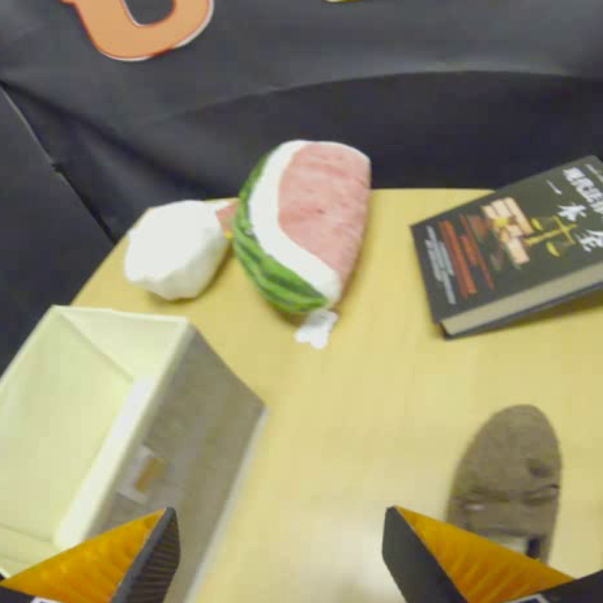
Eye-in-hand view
[request] Imagine looking back at the camera from the far side of the scene. Would the watermelon-slice plush be on your right or left compared to the dark book?
A: right B: left
[reply] A: right
[request] Which edge should a side-to-side scan start from, left or right, if the watermelon-slice plush is meant to come ahead of the dark book?
A: left B: right
[reply] A: left
